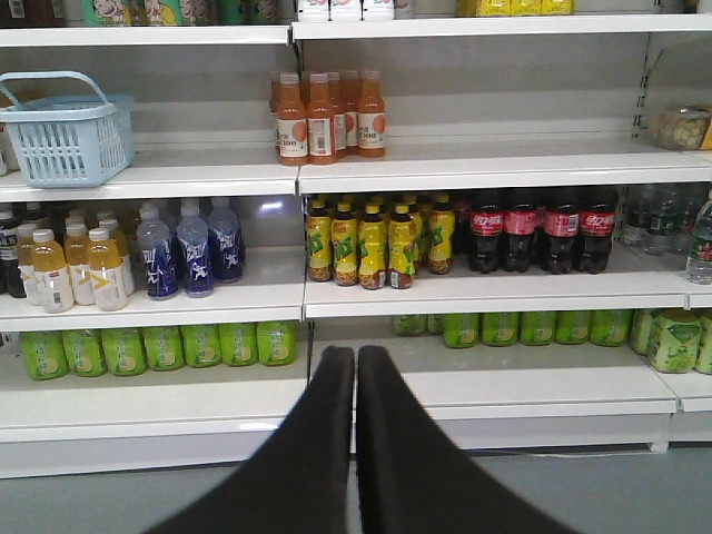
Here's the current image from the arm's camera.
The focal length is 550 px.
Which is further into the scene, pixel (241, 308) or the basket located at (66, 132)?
Pixel (241, 308).

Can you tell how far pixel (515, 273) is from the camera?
1.38 meters.

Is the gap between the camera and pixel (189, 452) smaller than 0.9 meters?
No.

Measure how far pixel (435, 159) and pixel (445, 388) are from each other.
0.56 meters.

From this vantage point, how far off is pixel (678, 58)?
1.40 meters.

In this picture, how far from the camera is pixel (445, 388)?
1.36 meters.

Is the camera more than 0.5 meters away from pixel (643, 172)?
Yes.

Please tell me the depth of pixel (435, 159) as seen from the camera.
1.27 meters.

